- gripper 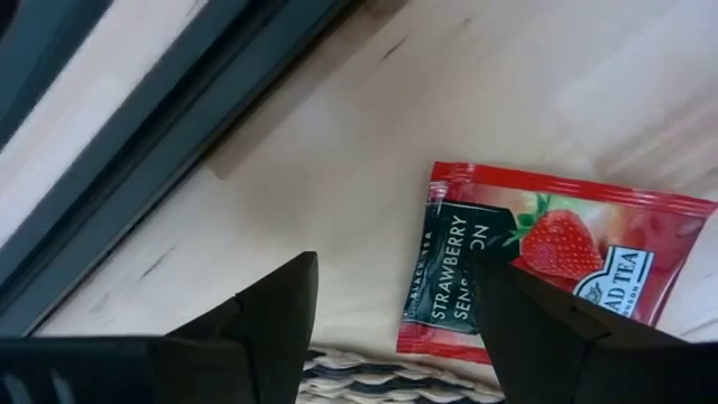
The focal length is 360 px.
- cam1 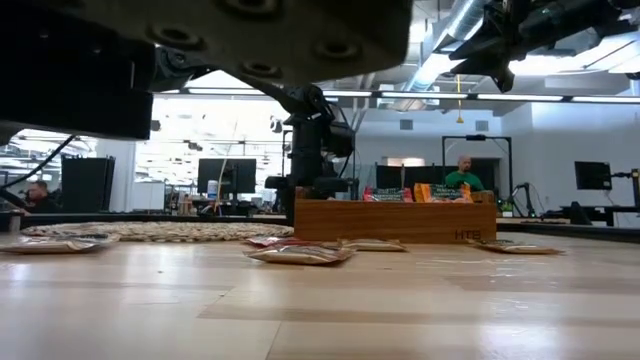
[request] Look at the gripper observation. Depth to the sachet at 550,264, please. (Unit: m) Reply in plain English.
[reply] The sachet at 550,264 sits about 0.105 m away.
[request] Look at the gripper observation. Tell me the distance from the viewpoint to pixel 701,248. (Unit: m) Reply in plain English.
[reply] The depth is 0.104 m.
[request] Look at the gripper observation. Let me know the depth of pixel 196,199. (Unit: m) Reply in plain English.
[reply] About 0.110 m.
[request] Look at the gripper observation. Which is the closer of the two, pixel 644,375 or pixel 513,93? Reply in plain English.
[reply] Pixel 644,375 is closest.
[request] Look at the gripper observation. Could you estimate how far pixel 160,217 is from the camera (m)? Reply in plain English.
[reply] About 0.113 m.
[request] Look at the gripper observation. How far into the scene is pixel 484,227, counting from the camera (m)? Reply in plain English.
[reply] Close to 0.105 m.
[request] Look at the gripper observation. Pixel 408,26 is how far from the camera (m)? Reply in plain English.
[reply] Somewhere near 0.090 m.
